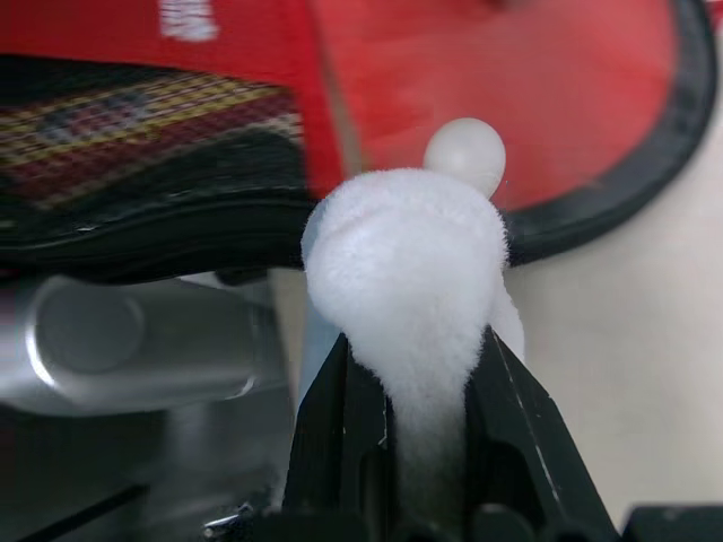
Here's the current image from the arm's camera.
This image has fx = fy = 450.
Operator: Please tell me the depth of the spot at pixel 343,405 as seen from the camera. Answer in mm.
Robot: The camera is 64 mm from the spot at pixel 343,405.
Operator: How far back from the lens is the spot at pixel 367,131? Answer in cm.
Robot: About 15.3 cm from the camera.
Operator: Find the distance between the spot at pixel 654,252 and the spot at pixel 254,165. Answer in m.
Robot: Straight line: 0.151 m.
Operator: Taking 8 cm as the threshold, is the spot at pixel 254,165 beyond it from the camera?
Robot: Yes.
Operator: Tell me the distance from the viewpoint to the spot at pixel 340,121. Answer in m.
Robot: Close to 0.149 m.
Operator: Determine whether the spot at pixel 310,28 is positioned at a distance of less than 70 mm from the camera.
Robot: No.
